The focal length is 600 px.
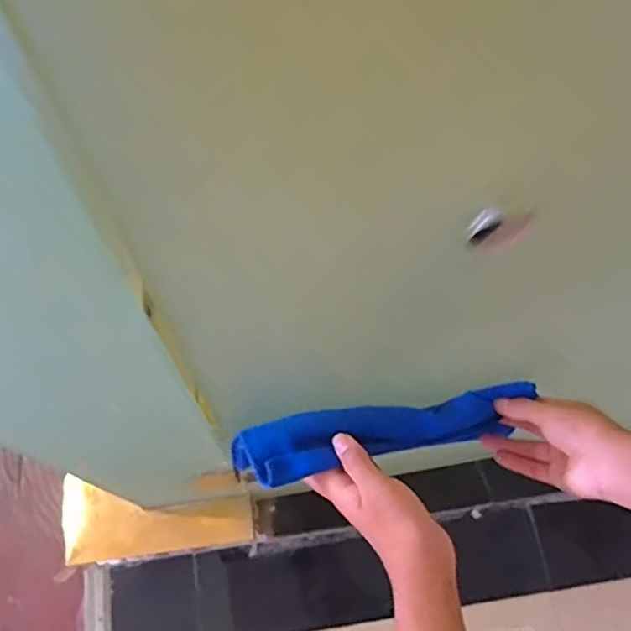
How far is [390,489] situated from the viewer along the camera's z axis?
0.456 metres

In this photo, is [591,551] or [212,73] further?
[591,551]

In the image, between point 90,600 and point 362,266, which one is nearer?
point 362,266

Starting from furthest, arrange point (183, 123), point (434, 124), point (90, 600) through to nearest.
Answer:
1. point (90, 600)
2. point (183, 123)
3. point (434, 124)

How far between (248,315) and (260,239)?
0.257ft

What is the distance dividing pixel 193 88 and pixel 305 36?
0.120 m

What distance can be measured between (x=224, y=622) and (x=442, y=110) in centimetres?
89.7

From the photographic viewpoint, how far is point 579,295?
52.8 centimetres

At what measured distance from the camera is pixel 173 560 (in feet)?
3.388

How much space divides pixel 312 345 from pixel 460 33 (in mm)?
314

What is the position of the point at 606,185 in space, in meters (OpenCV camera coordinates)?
(0.228, -0.102, 0.473)

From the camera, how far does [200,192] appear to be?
60.8 centimetres

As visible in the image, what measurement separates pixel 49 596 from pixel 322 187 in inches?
35.15

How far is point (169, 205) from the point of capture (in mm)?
610

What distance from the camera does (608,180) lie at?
46.9 centimetres

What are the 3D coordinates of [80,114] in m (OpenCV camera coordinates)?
(-0.228, -0.195, 0.582)

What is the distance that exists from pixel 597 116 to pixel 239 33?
315 mm

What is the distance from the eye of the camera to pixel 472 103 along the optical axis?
49.9 cm

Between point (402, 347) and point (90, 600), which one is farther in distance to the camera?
point (90, 600)

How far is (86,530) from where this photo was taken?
0.945 meters

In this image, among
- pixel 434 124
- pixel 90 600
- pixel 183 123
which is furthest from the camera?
pixel 90 600

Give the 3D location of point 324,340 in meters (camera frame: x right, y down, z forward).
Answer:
(0.009, 0.025, 0.620)

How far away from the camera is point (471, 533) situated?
3.709ft
